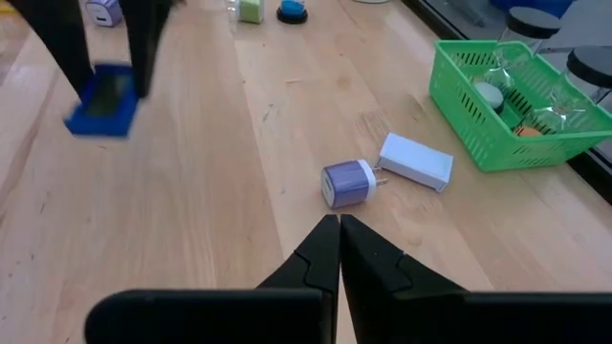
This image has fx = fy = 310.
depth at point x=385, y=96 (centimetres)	35.4
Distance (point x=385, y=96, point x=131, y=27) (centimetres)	25.7
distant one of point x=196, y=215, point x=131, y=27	point x=196, y=215
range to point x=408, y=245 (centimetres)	23.7
